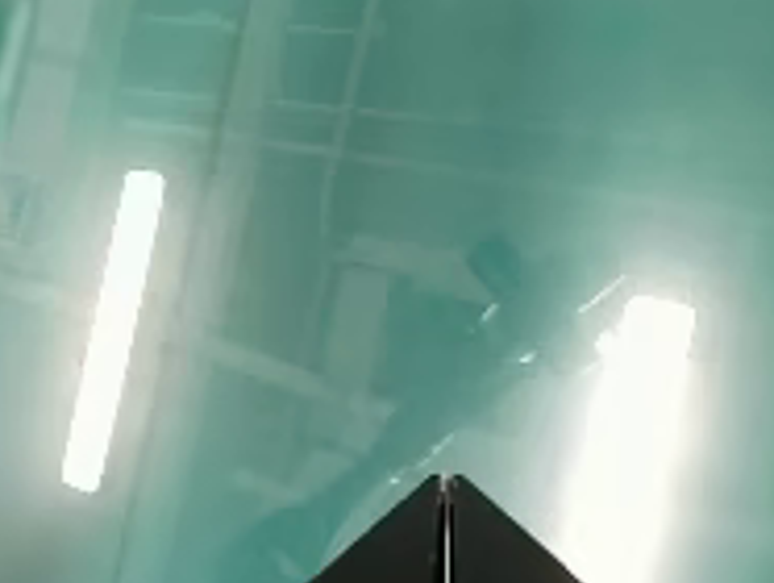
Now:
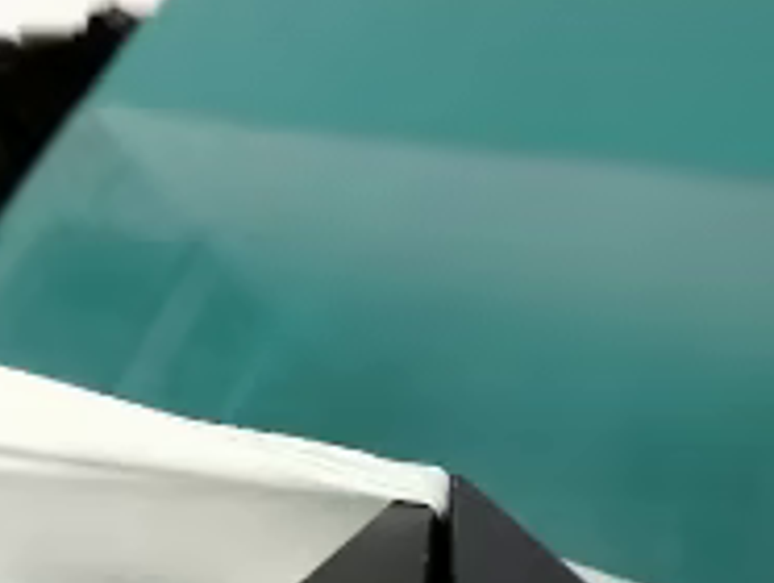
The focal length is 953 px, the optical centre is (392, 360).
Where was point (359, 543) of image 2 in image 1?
on the gripper
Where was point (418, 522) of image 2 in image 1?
on the gripper
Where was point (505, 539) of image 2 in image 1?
on the gripper
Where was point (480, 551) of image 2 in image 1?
on the gripper
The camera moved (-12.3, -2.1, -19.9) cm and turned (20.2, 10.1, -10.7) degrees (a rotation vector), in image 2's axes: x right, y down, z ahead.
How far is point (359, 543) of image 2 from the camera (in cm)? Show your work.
In image 1: it moves with the camera, so can't triangulate
Depth ≈ 13.5 cm
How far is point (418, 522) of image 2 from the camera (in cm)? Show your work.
In image 1: it moves with the camera, so can't triangulate
Depth ≈ 14.1 cm
